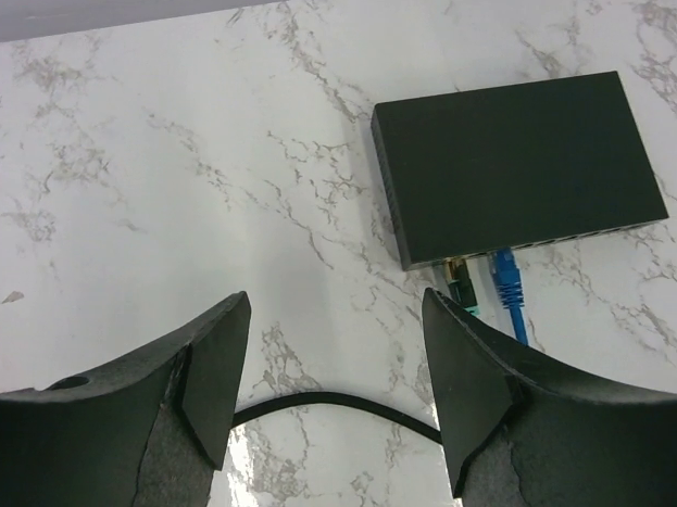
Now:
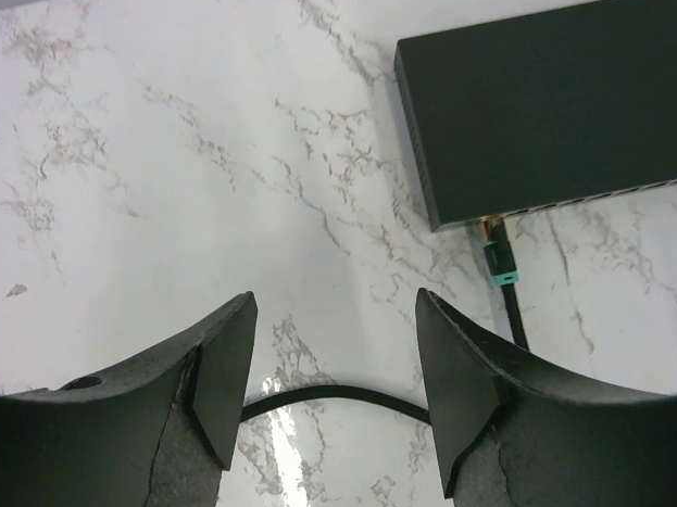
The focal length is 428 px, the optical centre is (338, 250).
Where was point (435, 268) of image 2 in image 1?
[408, 282]
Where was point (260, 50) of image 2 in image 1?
[255, 87]
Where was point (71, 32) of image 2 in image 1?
[81, 63]
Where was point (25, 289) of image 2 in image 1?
[22, 296]
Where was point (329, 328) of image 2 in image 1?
[314, 334]
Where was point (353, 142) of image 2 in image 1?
[337, 170]
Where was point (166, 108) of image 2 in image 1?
[168, 133]
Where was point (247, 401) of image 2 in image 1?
[238, 404]
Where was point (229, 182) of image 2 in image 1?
[225, 202]
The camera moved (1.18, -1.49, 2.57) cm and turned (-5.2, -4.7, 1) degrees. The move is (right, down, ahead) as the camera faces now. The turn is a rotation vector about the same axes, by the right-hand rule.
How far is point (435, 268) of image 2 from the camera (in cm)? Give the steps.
In image 1: (408, 282)
Lens distortion: small
Corrected for the turn = (408, 282) rotated by (5.2, 4.7, -1) degrees = (445, 242)
Disparity in y = 242 − 268 = -26 px
Pixels from centre = 242 − 250 = -8 px
Depth = (focal length × move down − pixels from centre × move ahead) ÷ disparity = (428 × (-1.49) − (-8) × 2.57) ÷ (-26) = (-637.72 − (-20.56)) ÷ (-26) = -617.16 ÷ (-26) = 23.7 cm
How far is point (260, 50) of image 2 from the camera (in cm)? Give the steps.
In image 1: (255, 87)
Lens distortion: small
Corrected for the turn = (255, 87) rotated by (5.2, 4.7, -1) degrees = (285, 45)
Disparity in x = 285 − 260 = 25 px
Pixels from centre = 285 − 338 = -53 px
Depth = (focal length × move right − pixels from centre × move ahead) ÷ disparity = (428 × 1.18 − (-53) × 2.57) ÷ 25 = (505.04 − (-136.21)) ÷ 25 = 641.25 ÷ 25 = 25.6 cm
